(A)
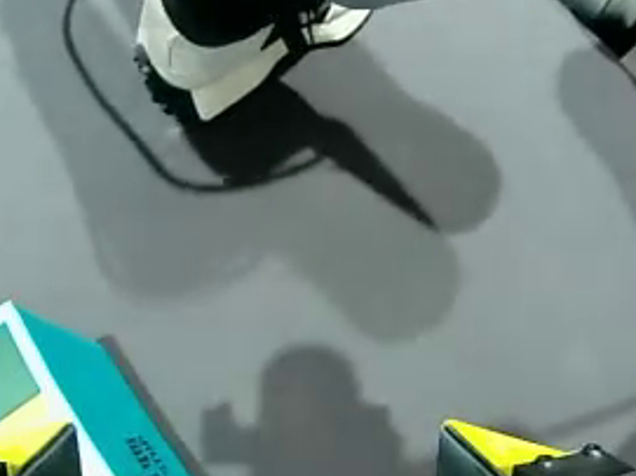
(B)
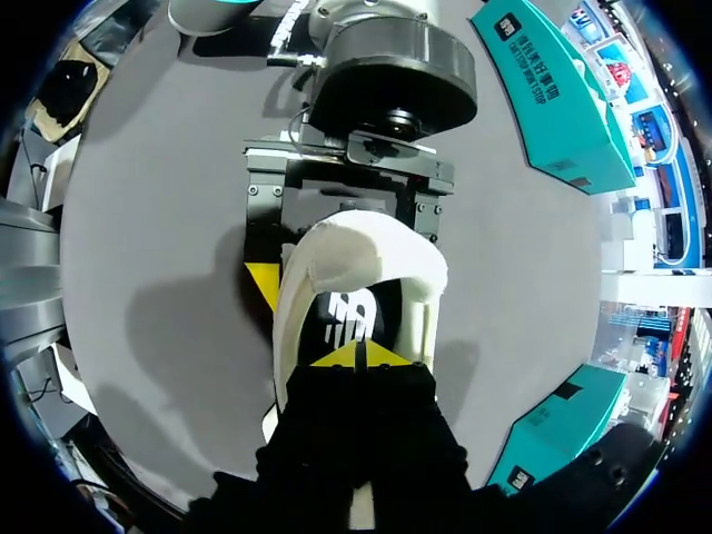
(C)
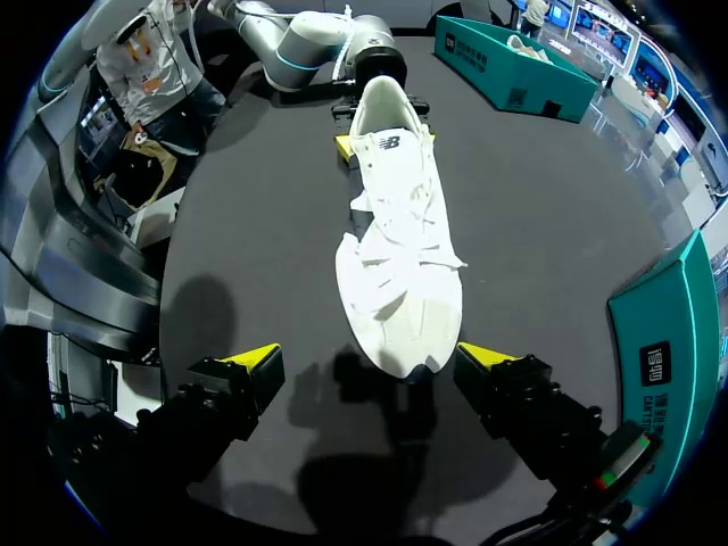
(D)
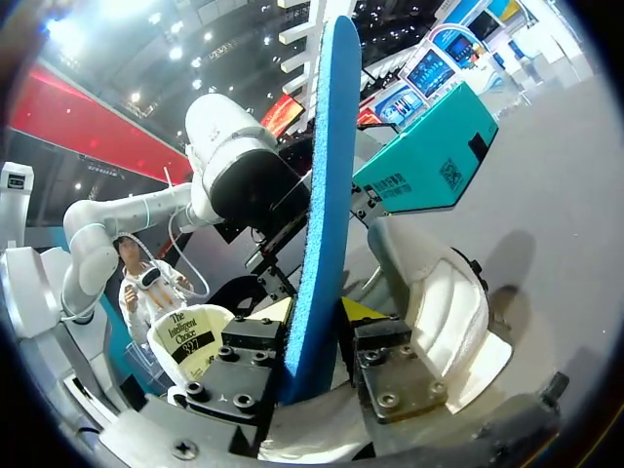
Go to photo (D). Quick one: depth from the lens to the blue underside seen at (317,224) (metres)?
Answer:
0.078 m
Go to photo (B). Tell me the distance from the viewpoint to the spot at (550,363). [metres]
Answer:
0.268 m
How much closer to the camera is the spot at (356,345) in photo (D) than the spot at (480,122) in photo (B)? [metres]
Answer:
0.159 m
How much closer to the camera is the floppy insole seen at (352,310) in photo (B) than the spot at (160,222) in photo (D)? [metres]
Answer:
0.364 m
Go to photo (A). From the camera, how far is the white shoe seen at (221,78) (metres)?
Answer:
0.383 m
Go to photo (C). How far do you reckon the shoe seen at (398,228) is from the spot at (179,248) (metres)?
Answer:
0.326 m
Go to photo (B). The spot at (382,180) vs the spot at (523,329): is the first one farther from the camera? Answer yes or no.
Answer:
no
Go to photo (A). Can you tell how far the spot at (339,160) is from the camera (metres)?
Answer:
0.406 m
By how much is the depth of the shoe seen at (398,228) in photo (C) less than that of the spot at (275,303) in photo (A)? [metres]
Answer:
0.190 m
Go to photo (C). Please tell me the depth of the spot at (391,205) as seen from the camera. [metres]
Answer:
0.175 m
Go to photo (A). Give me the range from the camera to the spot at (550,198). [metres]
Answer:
0.414 m
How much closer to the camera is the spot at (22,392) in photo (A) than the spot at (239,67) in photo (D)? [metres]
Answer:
3.963 m
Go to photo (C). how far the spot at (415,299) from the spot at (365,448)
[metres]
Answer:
0.155 m
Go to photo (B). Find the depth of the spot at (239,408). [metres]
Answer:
0.156 m
